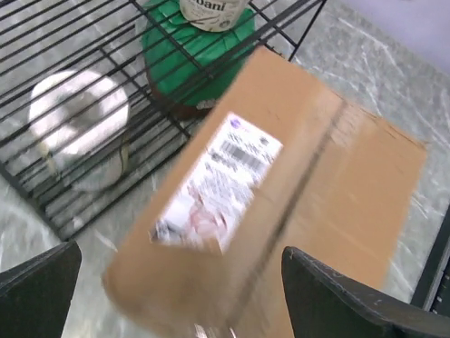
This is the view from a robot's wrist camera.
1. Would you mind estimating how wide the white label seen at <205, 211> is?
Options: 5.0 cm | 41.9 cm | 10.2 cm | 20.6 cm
5.0 cm
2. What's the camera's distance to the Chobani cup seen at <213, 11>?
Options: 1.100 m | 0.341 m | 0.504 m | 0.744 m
0.341 m
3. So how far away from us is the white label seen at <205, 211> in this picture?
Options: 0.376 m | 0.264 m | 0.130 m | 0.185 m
0.264 m
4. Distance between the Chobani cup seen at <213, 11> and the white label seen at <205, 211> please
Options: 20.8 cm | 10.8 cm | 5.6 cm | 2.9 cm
20.8 cm
